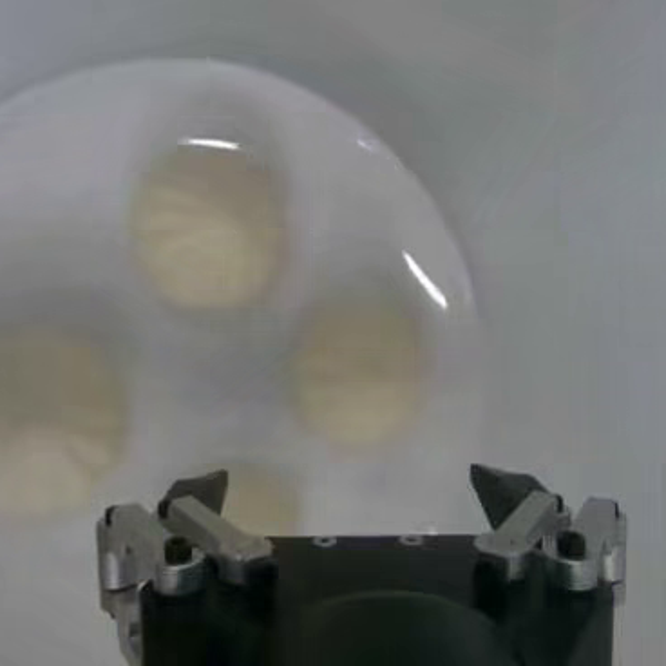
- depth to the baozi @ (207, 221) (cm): 30.6
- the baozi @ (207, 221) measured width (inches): 3.1
